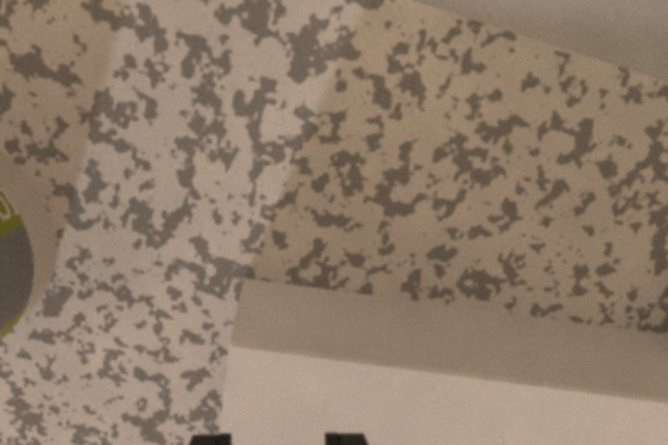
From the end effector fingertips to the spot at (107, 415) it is 9 cm.
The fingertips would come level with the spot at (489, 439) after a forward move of 2 cm.
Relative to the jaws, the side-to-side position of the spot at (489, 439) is 5 cm right.
